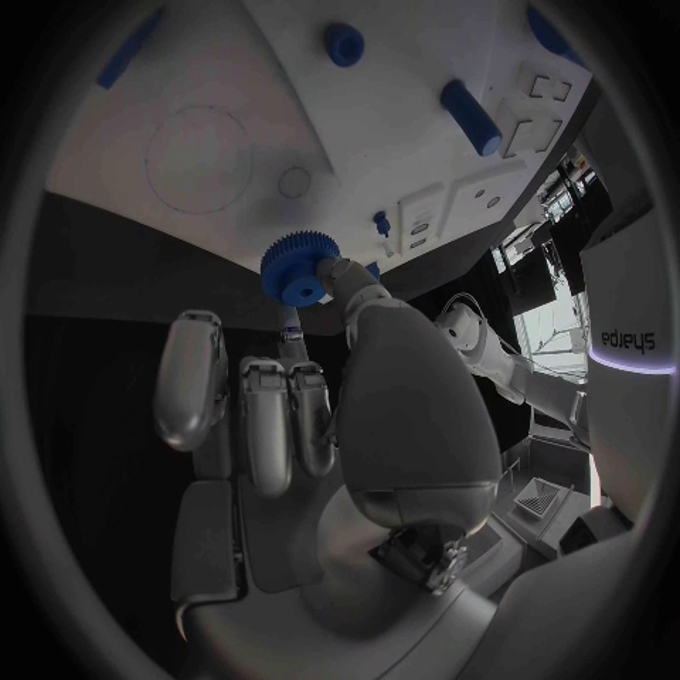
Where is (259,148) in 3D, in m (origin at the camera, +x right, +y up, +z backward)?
(-0.043, 0.087, -0.081)

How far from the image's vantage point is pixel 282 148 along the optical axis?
3.43 inches

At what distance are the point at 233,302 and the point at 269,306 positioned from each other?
0.071m

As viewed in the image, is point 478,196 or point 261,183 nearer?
point 261,183

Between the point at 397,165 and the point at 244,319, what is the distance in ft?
0.943

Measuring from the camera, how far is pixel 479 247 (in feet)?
1.247

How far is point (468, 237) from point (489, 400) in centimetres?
138.1

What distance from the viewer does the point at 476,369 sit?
14.50 inches

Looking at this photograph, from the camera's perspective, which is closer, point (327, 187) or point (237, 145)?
point (237, 145)

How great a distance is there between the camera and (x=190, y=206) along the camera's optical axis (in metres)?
0.090

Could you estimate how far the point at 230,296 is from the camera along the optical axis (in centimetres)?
22.0

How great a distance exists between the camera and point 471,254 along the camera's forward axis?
40.8cm

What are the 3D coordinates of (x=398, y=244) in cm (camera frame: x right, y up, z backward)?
(9.1, 10.9, -25.0)

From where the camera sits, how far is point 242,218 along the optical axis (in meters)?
0.122

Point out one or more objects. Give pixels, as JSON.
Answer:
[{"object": "gear", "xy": [295, 268]}]

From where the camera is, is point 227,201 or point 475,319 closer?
point 227,201

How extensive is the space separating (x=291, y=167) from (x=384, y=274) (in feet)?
0.917

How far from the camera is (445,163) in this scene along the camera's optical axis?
0.415 ft
